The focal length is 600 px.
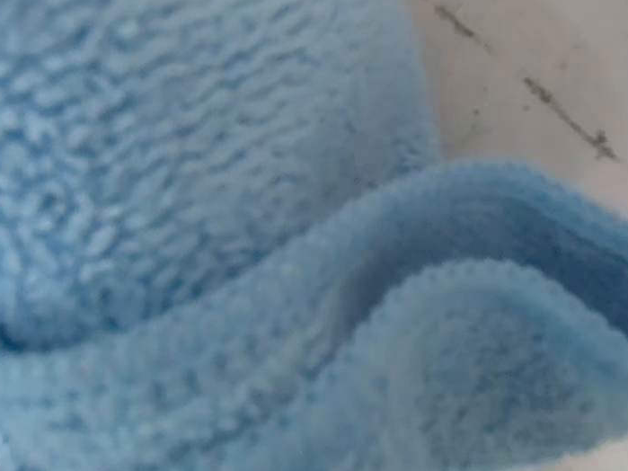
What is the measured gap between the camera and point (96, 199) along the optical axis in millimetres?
56

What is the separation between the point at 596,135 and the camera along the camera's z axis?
108mm

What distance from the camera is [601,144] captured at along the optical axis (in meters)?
0.11

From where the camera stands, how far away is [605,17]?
0.10 m

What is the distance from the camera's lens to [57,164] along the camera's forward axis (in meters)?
0.06

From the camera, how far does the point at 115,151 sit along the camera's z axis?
0.184 feet

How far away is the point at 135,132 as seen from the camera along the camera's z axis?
56 millimetres

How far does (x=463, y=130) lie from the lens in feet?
0.37

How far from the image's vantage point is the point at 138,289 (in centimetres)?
6.0
